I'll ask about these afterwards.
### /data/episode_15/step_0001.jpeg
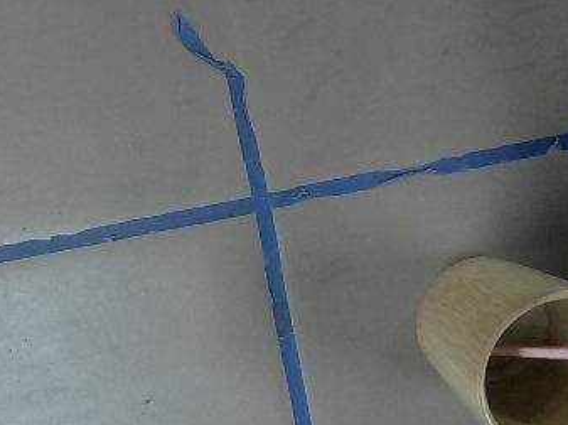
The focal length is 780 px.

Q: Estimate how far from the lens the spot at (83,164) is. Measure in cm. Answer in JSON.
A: {"answer_cm": 46.9}
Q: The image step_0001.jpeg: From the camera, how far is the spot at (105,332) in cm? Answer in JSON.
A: {"answer_cm": 47.8}
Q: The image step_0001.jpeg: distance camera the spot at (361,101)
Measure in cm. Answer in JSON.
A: {"answer_cm": 47.5}
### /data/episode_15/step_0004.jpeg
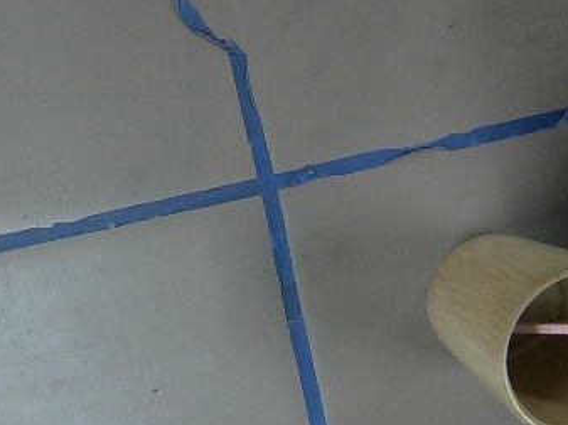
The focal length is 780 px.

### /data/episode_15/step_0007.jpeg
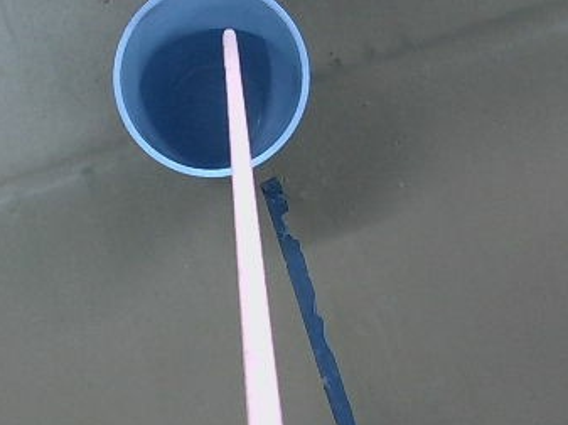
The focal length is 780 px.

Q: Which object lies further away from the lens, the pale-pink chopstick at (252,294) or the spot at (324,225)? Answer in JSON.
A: {"answer": "spot at (324,225)"}
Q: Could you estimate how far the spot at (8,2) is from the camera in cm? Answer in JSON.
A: {"answer_cm": 40.9}
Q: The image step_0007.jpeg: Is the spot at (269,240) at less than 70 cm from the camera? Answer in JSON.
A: {"answer": true}
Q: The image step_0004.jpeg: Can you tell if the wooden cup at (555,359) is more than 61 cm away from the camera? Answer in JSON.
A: {"answer": false}
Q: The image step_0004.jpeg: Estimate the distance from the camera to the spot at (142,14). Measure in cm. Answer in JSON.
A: {"answer_cm": 45.2}
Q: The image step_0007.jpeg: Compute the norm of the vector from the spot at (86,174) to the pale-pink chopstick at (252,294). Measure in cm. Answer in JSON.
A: {"answer_cm": 26.3}
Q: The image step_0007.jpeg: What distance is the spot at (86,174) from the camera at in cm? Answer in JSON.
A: {"answer_cm": 41.2}
